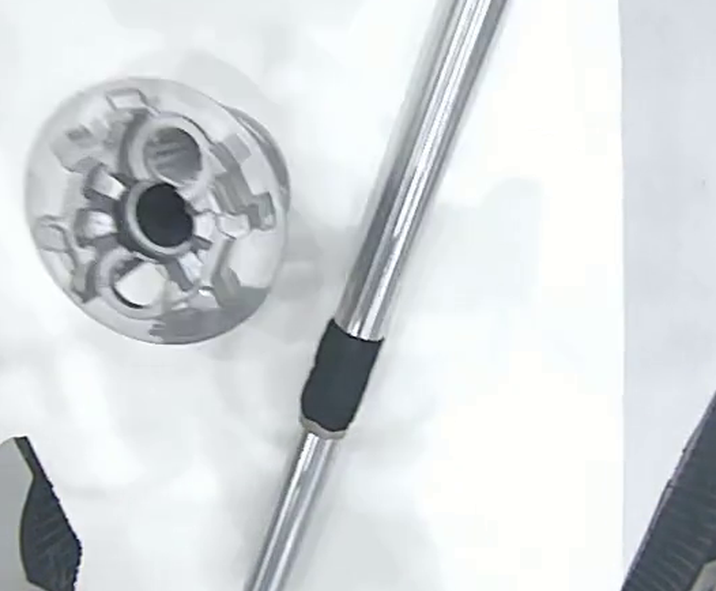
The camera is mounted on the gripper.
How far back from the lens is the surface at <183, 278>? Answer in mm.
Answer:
157 mm
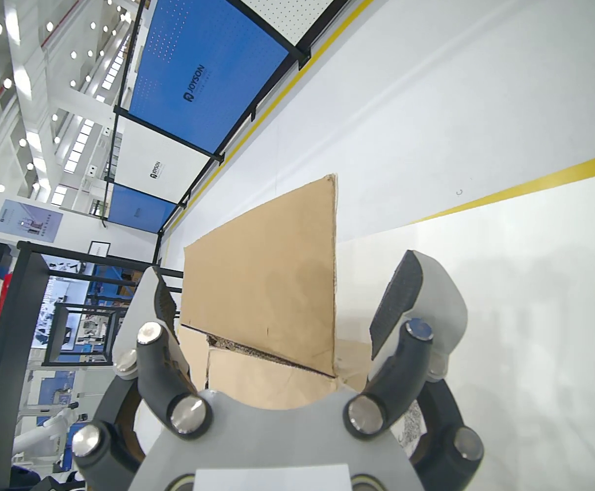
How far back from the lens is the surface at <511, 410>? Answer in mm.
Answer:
180 mm
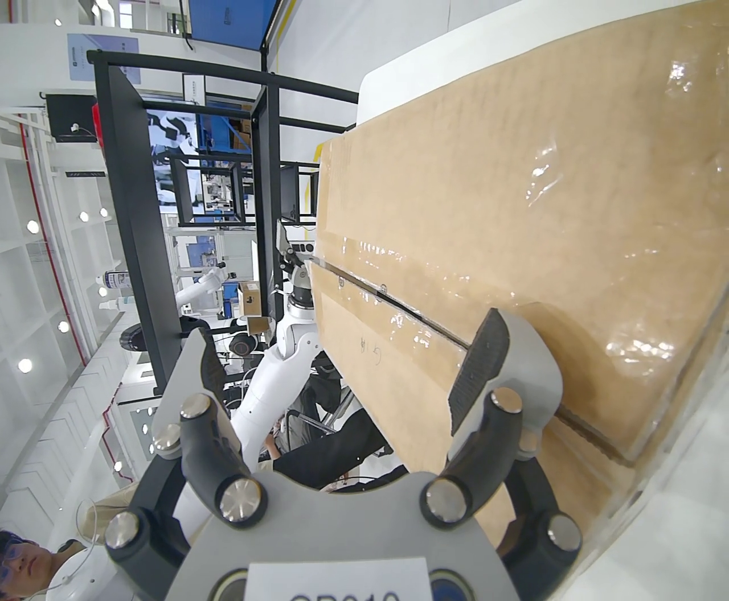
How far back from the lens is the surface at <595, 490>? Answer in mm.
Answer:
79 mm
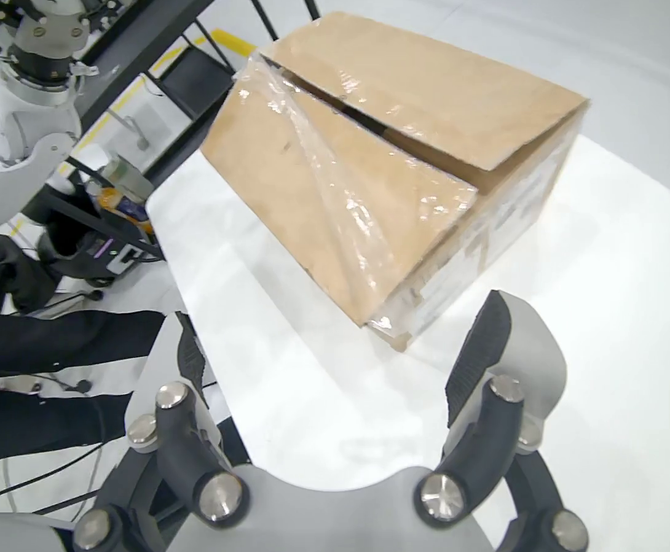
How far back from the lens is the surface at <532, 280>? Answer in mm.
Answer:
323 mm
